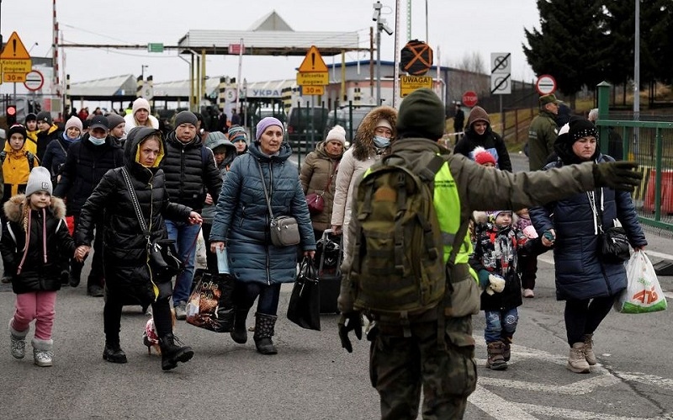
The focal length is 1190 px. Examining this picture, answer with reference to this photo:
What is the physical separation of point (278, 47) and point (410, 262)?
55.8 meters

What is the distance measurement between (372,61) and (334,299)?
44547 millimetres

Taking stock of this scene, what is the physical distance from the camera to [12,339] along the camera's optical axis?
29.4ft

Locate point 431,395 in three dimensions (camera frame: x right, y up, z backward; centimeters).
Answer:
(41, -80, -517)

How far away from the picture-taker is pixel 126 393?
7.74m

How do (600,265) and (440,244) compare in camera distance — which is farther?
(600,265)

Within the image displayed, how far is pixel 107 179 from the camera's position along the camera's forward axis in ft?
27.8

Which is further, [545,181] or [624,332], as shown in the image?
[624,332]

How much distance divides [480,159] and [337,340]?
73.6 inches

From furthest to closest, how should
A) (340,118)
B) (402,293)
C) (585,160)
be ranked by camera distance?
(340,118)
(585,160)
(402,293)

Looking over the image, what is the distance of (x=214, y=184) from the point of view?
11.0 m

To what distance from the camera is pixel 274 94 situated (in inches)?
3145

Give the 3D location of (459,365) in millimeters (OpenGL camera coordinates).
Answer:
(534, -675, -5160)

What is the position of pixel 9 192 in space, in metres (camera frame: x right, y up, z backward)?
(-3.88, 0.21, -14.15)

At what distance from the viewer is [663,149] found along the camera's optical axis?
43.6ft

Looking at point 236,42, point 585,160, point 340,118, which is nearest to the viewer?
point 585,160

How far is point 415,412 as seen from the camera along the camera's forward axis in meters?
5.29

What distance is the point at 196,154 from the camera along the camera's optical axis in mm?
10867

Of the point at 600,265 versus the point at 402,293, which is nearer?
the point at 402,293

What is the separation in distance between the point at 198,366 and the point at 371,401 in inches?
68.1

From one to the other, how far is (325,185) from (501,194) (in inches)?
239

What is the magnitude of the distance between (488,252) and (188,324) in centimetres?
330

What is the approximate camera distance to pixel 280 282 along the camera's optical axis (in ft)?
30.1
